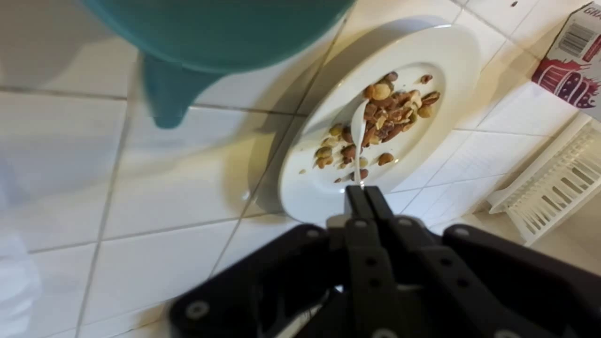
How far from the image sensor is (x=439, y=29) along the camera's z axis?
23.9 cm

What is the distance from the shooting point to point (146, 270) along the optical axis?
28.9 cm

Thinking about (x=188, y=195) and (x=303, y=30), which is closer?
(x=303, y=30)

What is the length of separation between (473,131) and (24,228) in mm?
507

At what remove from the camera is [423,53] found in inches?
10.03

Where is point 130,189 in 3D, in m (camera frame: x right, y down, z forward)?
(-0.108, 0.013, 0.218)

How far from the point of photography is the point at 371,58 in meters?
0.218

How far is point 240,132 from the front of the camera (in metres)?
0.235

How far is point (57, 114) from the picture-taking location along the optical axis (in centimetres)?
16.2

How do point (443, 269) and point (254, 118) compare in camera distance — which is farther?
point (254, 118)

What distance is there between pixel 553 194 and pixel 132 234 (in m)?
1.109

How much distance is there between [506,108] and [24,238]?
55.9 centimetres

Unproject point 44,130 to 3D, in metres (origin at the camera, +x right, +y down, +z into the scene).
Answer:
(-0.122, -0.018, 0.164)

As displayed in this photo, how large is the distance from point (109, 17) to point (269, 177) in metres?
0.214

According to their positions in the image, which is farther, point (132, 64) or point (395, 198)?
point (395, 198)

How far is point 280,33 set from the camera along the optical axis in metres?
0.129

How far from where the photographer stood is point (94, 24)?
0.144 metres

